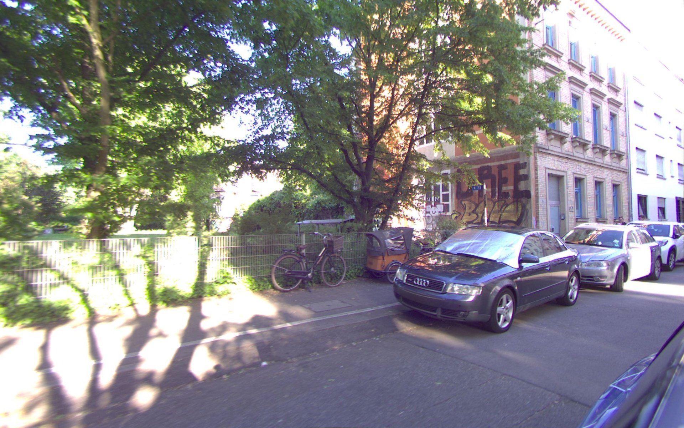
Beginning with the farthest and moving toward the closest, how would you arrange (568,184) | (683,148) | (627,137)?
1. (683,148)
2. (627,137)
3. (568,184)

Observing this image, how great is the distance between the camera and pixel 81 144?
6.63 metres

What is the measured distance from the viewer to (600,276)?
771 centimetres

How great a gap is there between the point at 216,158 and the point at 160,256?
4.07m

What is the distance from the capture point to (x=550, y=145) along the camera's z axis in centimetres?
1425

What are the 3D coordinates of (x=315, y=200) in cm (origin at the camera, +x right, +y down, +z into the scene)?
(-155, -59, 2480)

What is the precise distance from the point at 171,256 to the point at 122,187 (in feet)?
5.34

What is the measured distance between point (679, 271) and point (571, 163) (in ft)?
19.9

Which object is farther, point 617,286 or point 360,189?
point 360,189

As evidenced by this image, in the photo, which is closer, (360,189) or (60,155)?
(60,155)

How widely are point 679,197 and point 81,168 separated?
3467 cm

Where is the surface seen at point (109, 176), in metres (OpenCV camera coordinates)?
(-4.21, -0.60, 6.55)

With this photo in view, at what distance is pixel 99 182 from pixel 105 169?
1.60 m

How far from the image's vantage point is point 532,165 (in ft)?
44.9

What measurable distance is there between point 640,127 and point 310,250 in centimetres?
2325

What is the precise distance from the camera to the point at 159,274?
23.7ft

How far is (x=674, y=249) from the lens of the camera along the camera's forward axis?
433 inches

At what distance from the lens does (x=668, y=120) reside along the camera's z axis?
79.8 feet

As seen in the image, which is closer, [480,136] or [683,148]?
[480,136]

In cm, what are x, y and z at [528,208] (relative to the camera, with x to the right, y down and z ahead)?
(741, -4, 1374)

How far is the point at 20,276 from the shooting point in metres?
5.22

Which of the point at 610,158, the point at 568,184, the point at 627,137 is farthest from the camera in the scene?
the point at 627,137

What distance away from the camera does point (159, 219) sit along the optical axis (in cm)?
809
